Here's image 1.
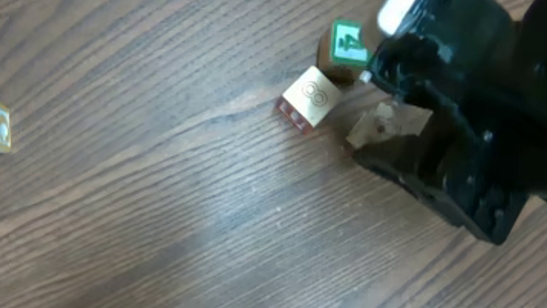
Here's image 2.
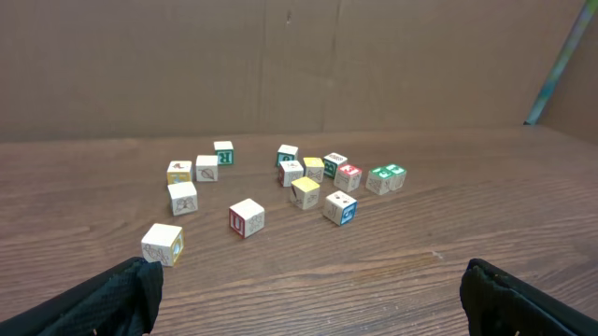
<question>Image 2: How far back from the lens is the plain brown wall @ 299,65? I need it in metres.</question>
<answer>0.606 m.</answer>
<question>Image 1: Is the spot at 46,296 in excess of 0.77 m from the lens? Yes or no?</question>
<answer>No.</answer>
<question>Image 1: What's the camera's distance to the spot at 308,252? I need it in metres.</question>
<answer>0.353 m.</answer>
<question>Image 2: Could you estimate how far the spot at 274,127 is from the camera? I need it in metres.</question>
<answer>0.653 m.</answer>
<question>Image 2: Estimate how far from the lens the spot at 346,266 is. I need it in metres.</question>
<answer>0.337 m.</answer>
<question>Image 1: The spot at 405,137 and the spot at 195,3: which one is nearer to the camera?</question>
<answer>The spot at 405,137.</answer>
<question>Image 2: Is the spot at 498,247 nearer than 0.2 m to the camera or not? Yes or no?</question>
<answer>No.</answer>
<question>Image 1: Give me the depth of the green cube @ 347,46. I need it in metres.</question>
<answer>0.343 m.</answer>
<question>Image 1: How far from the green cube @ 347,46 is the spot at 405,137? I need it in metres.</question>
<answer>0.096 m.</answer>
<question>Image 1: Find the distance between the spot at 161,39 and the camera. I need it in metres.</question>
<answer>0.353 m.</answer>
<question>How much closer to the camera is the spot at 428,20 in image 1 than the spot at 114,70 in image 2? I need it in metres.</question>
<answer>0.290 m.</answer>
